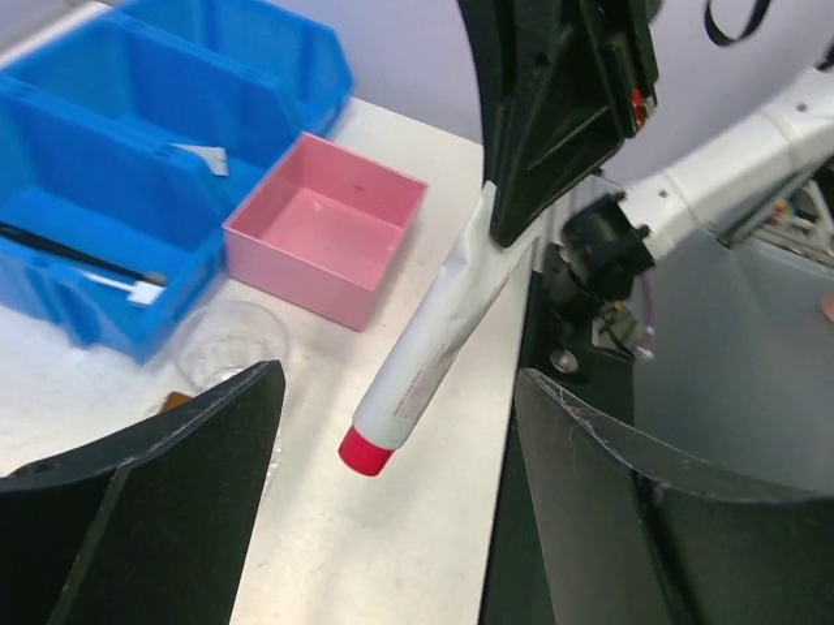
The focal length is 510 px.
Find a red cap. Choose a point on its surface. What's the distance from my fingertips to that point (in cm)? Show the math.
Where the fingertips would meet: pixel (397, 377), depth ~ 14.9 cm
Red cap: pixel (360, 455), depth ~ 25.8 cm
Forward = object depth - fingertip depth = 25.8 - 14.9 = 10.9 cm
Right of the fingertips ~ -2.2 cm
Down from the fingertips ~ 5.2 cm
Straight-line distance = sqrt(forward**2 + right**2 + down**2) = sqrt(10.9**2 + (-2.2)**2 + 5.2**2) = 12.3 cm
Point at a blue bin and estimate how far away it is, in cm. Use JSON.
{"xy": [132, 201], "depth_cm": 48.8}
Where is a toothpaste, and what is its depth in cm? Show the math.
Position in the image: (476, 270)
Opposite edges: (361, 472), (493, 242)
Size in pixels = sqrt((493 - 361)**2 + (472 - 242)**2) = 265 px
Physical size ~ 13.3 cm
Depth = focal length * physical size / size in pixels = 510 * 13.3 / 265 = 25.6 cm
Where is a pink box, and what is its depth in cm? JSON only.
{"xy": [314, 237], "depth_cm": 57.3}
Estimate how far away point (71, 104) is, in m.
0.442
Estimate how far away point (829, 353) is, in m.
0.693
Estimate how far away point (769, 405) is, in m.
0.608
